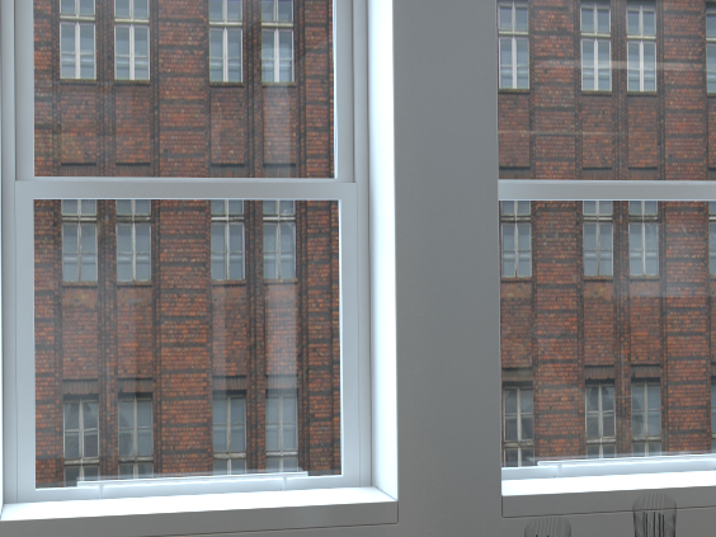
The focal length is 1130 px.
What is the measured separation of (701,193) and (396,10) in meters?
1.57

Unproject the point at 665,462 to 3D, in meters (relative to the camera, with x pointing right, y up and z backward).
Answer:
(1.25, -0.79, -4.72)

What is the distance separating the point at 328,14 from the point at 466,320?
1.31 metres

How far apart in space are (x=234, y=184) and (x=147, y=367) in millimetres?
762

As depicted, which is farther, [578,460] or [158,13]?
[578,460]

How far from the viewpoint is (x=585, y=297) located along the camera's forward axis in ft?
15.2

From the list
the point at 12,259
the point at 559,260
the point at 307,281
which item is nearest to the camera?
the point at 12,259

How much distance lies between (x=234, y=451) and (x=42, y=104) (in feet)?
4.88

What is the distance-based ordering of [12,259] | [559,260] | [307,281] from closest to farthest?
[12,259], [307,281], [559,260]

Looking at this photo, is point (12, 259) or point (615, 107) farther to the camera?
point (615, 107)

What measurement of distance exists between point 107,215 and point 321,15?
114 cm

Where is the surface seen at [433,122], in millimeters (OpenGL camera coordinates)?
(271, 530, -4113)

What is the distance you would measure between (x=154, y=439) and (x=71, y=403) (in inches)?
13.2

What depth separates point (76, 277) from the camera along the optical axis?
161 inches

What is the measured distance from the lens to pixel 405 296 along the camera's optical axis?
4.08 metres

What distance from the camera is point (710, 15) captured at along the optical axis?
4829mm

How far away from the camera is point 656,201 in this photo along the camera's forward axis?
4.72 m

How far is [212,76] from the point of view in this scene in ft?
14.0

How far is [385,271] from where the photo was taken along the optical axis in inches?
165

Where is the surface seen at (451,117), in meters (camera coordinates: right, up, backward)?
(0.34, 0.55, -4.13)

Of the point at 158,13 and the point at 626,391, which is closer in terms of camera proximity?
the point at 158,13

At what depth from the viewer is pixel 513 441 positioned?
455 cm

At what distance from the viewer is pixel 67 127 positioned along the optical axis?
4125mm
